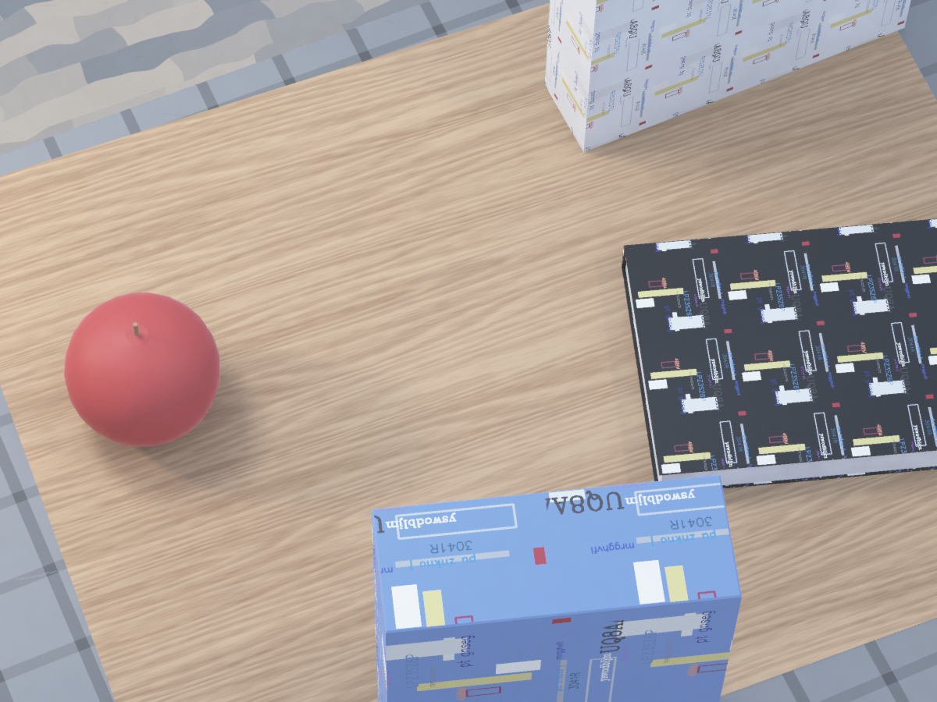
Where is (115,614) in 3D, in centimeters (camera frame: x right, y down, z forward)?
(-18.5, 13.8, 161.4)

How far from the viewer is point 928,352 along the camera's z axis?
5.480 feet

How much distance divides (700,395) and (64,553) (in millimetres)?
349

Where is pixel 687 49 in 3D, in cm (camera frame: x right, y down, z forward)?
(12.2, -16.8, 171.4)

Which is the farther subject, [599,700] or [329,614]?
[329,614]

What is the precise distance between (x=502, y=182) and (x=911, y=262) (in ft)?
0.770

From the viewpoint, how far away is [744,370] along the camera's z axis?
166.3 cm

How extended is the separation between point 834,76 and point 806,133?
43 millimetres

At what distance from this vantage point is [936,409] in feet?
5.423

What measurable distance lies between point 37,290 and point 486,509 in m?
0.417

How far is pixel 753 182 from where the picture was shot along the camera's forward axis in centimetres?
175.0

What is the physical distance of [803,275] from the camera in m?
1.693

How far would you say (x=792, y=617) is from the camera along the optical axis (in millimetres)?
1618

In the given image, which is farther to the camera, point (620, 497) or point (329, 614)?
point (329, 614)

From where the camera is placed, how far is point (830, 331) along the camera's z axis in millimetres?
1676

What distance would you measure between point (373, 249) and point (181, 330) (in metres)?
0.152

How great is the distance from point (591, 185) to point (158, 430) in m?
0.299

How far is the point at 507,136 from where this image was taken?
1763mm

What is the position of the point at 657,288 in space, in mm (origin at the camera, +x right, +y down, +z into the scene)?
(103, -34, 1688)

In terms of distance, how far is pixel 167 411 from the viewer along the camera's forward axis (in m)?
1.611
